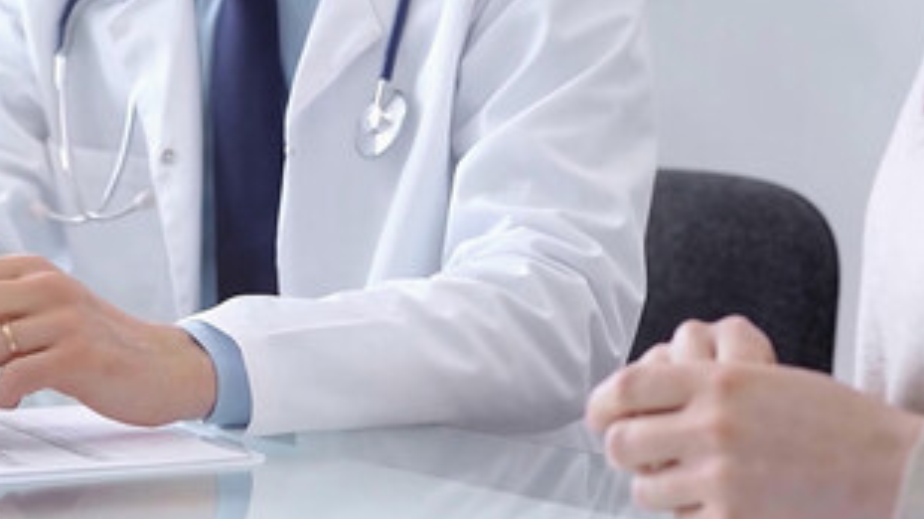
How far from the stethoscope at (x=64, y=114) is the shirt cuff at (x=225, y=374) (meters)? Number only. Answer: 0.54
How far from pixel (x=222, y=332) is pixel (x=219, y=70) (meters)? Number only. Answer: 0.43
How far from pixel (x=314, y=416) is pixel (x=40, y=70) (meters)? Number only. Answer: 0.58
